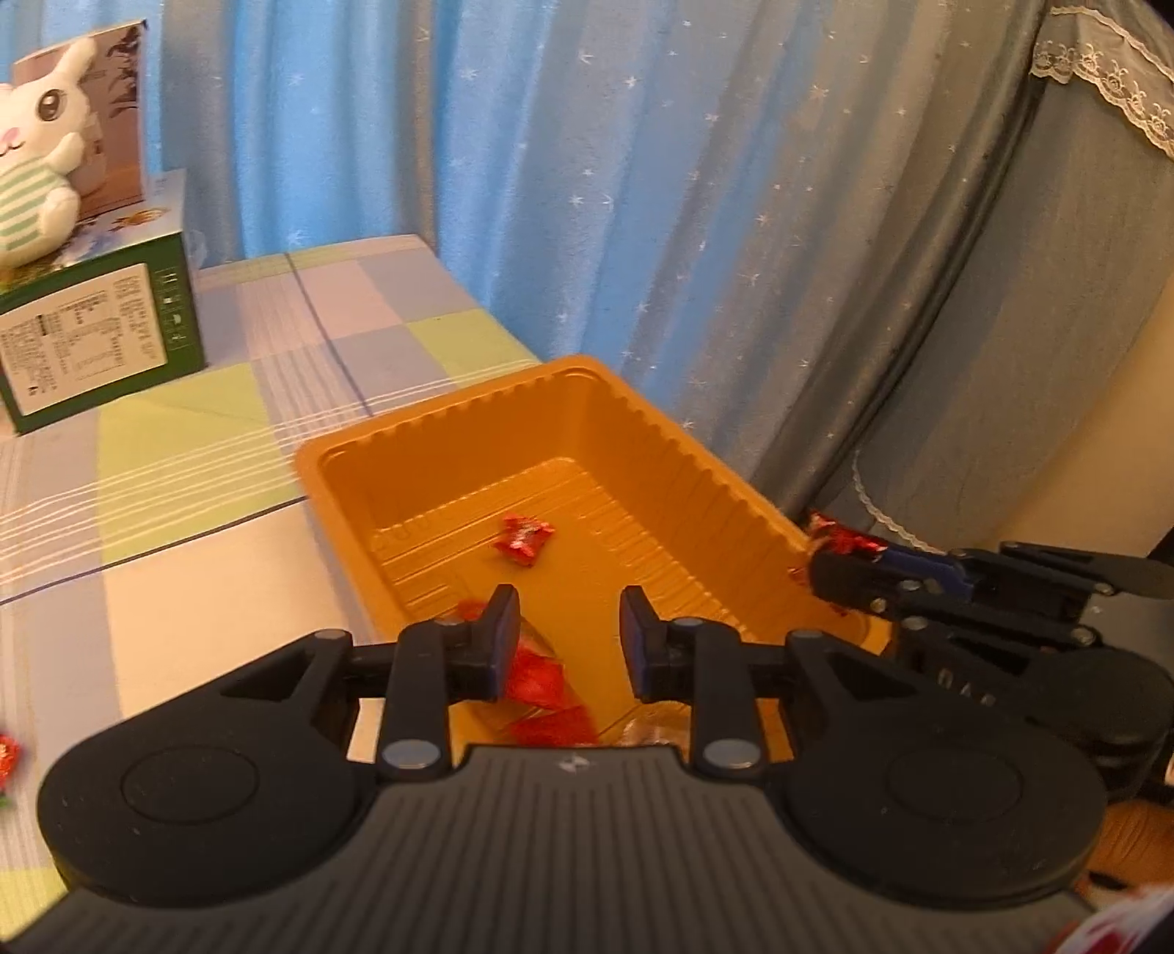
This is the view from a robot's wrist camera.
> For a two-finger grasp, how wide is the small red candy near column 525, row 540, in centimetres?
2.9 cm or so.
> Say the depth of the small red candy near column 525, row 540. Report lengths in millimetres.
The camera is 313 mm from the small red candy near column 525, row 540.
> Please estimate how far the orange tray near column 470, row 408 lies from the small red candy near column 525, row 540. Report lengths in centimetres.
Around 8.6 cm.
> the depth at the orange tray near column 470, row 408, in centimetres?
The camera is 32.7 cm from the orange tray near column 470, row 408.
